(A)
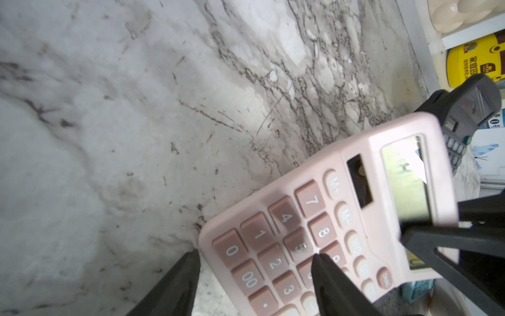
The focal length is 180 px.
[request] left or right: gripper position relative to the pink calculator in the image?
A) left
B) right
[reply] A
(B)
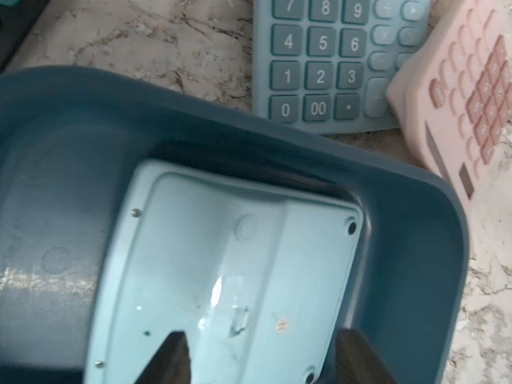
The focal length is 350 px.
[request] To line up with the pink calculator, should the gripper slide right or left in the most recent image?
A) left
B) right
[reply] B
